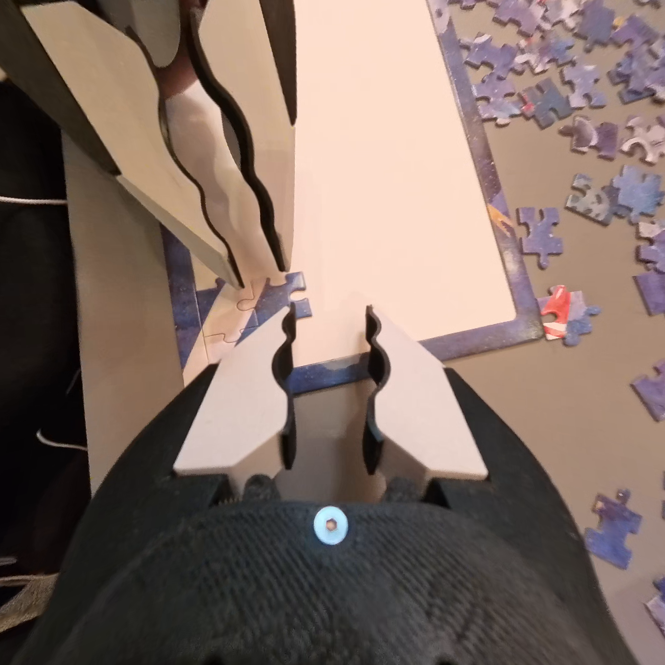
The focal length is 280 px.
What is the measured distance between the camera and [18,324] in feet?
0.460

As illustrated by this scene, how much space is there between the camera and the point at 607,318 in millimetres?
179

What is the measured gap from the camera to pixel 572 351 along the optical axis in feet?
0.570

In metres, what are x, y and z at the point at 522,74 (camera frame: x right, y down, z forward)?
(0.135, -0.183, 0.198)

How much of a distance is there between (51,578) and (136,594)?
27.5cm

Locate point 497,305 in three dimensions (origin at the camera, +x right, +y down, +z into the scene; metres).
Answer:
(0.103, -0.017, 0.174)

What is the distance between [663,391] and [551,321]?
0.256 ft

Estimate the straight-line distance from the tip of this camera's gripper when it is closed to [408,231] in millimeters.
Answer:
72

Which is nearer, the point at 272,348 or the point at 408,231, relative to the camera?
the point at 272,348

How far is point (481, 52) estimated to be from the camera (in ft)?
0.643

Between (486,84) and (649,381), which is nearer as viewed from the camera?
(649,381)

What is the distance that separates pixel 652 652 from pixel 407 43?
0.397 metres

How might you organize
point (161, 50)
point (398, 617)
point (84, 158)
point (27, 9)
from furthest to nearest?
point (84, 158) → point (161, 50) → point (27, 9) → point (398, 617)

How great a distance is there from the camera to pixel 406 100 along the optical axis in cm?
18.7

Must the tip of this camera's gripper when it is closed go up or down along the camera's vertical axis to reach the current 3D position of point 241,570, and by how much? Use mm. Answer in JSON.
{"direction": "down", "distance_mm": 52}

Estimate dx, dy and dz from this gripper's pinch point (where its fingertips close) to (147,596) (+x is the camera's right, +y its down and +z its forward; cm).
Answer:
(-2.8, 5.4, -11.1)

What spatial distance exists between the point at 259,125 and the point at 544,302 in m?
0.186

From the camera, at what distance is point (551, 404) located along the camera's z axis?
16.8 centimetres

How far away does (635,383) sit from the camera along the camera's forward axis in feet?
0.565

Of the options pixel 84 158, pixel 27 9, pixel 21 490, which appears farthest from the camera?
pixel 21 490

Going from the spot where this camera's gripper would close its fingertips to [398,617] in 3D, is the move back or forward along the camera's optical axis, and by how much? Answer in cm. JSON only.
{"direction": "back", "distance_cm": 11.3}

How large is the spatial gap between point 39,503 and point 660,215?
0.474m

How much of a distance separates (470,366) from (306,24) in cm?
25.1

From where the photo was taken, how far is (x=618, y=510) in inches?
6.34

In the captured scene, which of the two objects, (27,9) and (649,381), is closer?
(27,9)

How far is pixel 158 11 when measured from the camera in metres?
0.099

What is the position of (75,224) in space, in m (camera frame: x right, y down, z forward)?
(-0.149, -0.063, 0.162)
